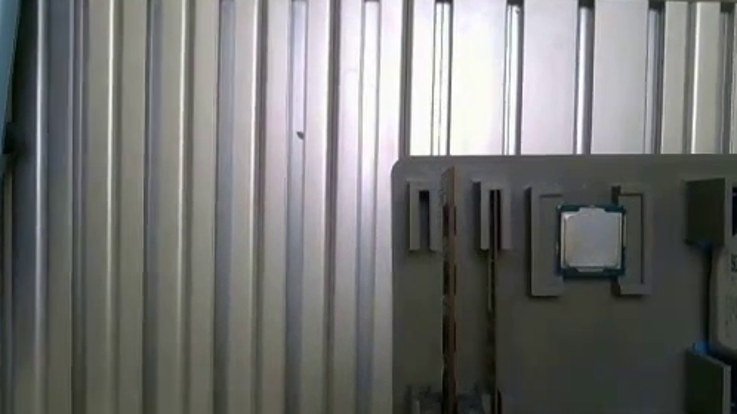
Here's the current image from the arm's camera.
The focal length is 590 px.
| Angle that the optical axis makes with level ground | 86° |
